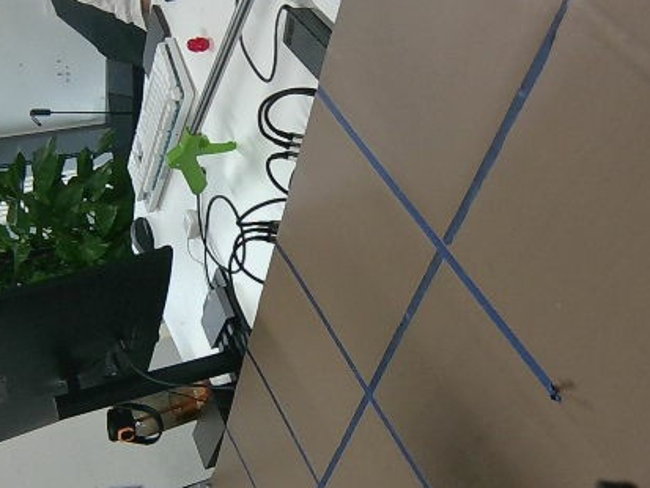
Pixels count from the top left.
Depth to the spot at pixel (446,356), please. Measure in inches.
Looks like 26.6in.
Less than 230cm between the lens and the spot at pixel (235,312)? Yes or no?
yes
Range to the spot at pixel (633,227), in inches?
About 18.6in.
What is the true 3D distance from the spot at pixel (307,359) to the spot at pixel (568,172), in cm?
Best guess: 50.4cm.
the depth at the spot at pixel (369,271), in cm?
Maybe 75.8cm.
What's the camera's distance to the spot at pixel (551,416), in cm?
It's 57.5cm away.
